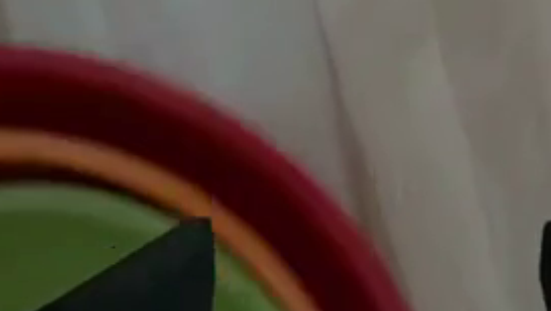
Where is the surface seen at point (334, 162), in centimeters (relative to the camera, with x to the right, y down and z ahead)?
(2.6, 0.3, 28.8)

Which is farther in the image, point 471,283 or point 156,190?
point 471,283

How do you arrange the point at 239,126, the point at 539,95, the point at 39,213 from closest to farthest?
the point at 239,126
the point at 39,213
the point at 539,95

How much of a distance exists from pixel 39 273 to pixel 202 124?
0.302ft

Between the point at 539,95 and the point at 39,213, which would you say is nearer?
the point at 39,213

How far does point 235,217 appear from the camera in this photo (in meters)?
0.192

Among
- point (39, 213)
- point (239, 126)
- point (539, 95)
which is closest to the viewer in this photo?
point (239, 126)

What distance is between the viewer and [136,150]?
0.631 ft

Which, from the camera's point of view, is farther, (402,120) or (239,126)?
(402,120)

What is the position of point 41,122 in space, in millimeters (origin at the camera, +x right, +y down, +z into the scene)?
(-68, -10, 193)

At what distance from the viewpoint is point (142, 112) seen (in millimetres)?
185

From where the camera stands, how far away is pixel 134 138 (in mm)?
190

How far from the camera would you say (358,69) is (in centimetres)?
28.7

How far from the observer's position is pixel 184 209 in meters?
0.192

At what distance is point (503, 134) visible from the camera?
28.5 cm

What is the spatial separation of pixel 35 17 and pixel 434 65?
17.7 centimetres

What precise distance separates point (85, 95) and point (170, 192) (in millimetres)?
36

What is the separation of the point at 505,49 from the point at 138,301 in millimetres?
248

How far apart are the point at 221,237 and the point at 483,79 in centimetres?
15.5

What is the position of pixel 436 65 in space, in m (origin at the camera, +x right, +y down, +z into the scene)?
(0.072, -0.040, 0.286)

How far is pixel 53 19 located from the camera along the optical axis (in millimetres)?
290

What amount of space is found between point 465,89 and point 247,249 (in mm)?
144

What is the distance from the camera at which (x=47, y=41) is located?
0.952 ft
